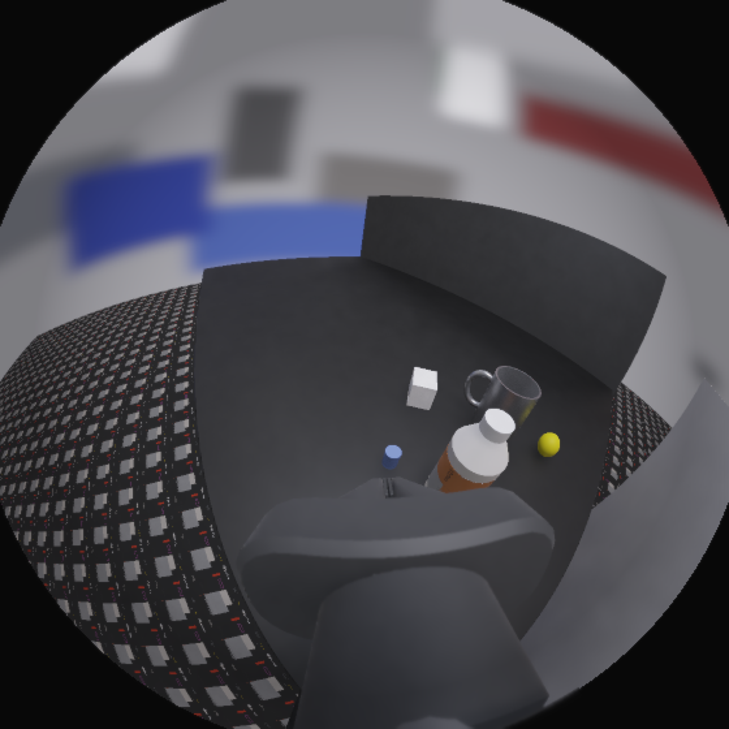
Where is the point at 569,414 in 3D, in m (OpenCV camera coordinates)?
(0.451, 0.110, 0.391)

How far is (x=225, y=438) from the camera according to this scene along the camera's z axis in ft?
0.90

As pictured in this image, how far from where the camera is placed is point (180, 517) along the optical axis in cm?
70.0

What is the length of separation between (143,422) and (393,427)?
5.315 feet

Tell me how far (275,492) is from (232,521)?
6.0 centimetres

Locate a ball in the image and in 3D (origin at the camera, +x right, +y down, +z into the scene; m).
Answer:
[548,444], at (0.281, 0.122, 0.280)

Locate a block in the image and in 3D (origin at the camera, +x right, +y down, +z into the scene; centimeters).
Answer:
(422,388), at (8.6, 3.6, 35.2)

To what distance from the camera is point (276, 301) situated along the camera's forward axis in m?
0.68

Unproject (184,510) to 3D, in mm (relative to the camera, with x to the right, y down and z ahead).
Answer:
(-810, 658, 733)

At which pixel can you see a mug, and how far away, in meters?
[504, 395], 0.284 meters

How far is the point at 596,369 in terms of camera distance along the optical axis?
0.56 m

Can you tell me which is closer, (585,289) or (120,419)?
(585,289)

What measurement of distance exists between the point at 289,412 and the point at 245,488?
133 mm

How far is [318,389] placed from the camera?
1.249ft

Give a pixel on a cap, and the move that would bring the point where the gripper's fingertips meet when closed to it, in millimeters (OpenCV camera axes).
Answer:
(391, 457), offset (17, 33, 125)

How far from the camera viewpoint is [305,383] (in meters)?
0.39

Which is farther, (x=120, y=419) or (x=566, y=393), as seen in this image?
(x=120, y=419)

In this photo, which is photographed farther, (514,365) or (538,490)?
(514,365)

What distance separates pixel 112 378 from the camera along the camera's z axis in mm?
1252

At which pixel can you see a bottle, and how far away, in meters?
[474, 454], 0.182 meters

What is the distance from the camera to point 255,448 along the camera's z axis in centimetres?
27.1

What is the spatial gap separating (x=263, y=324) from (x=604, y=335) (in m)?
1.04
